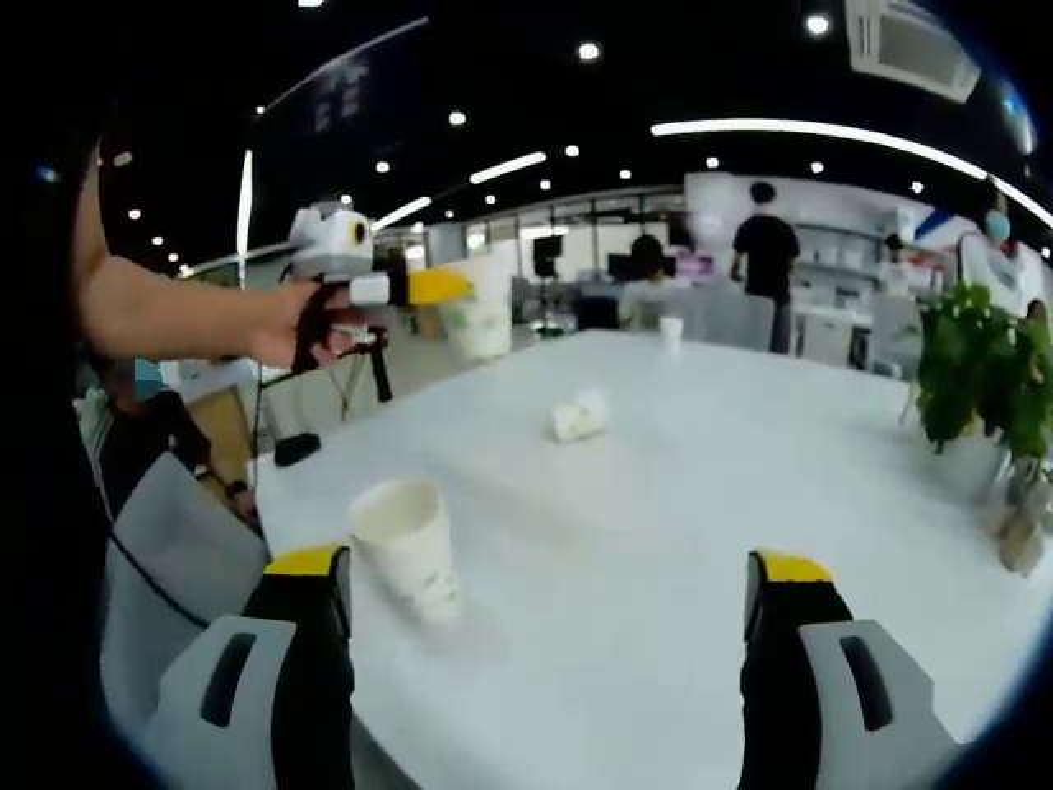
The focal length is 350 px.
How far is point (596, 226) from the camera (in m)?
5.331
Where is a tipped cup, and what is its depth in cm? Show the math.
Position in the image: (579, 413)
Opposite edges: (575, 397), (586, 439)
Size in the image = √((586 - 575)² + (439 - 397)²) = 43 px
Physical size ≈ 6.6 cm
Distance from the camera = focal length · physical size / size in the image = 350 · 6.6 / 43 = 53.7 cm
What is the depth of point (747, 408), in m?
0.574
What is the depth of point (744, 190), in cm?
362.3
